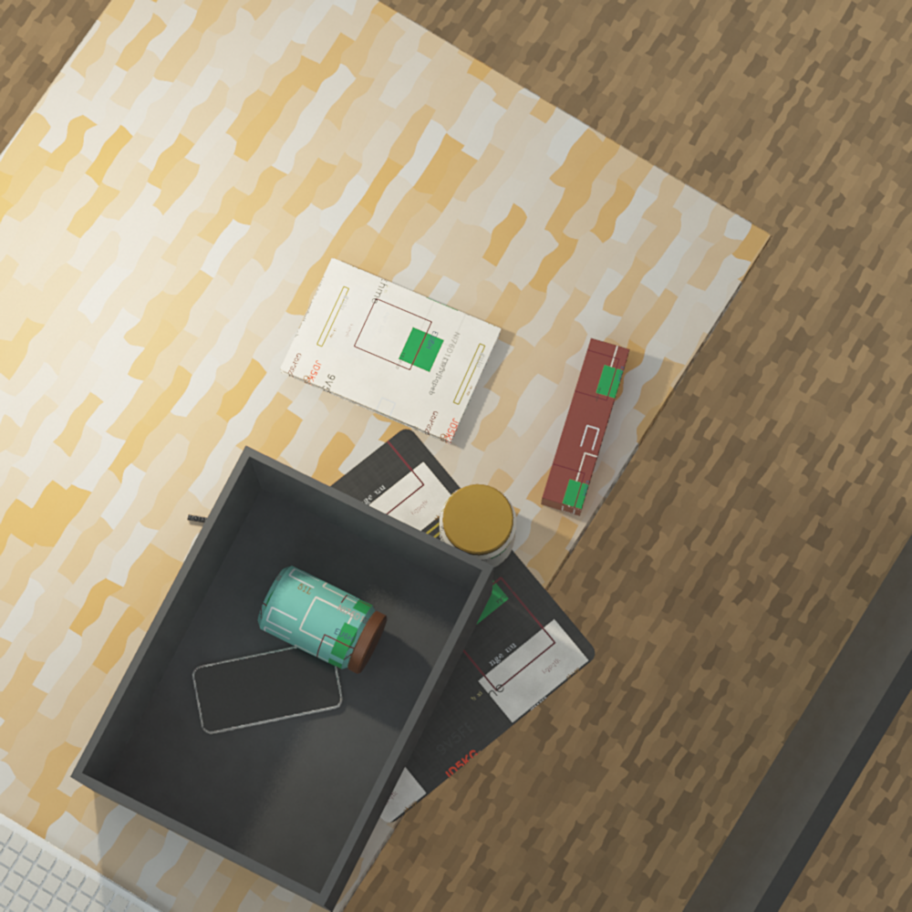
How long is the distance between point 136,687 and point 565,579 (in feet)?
3.499

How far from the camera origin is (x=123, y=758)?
276.3 centimetres

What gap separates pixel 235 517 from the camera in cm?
276.0

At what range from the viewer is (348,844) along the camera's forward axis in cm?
257.6

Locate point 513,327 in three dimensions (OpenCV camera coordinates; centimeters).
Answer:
(6.8, -15.0, 287.6)

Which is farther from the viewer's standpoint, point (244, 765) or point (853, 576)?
point (853, 576)

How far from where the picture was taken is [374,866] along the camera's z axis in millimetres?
3508

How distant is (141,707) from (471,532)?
41.7 cm

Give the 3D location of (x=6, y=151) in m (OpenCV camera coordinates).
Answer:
(-0.533, -0.361, 2.926)

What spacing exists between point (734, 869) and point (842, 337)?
100.3cm

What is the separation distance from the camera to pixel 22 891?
2.717 m

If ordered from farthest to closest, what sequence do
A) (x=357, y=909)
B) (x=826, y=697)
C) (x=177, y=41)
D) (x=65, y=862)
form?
(x=357, y=909) > (x=826, y=697) > (x=177, y=41) > (x=65, y=862)

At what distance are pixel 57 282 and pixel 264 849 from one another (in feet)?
2.317

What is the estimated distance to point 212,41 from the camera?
2957 mm

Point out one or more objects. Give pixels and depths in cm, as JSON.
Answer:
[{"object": "jar", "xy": [321, 619], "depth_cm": 271.4}]

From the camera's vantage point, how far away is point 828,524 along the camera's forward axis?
361.6 centimetres

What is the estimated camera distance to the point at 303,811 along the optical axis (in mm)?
2749

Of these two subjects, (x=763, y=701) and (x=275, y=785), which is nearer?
(x=275, y=785)
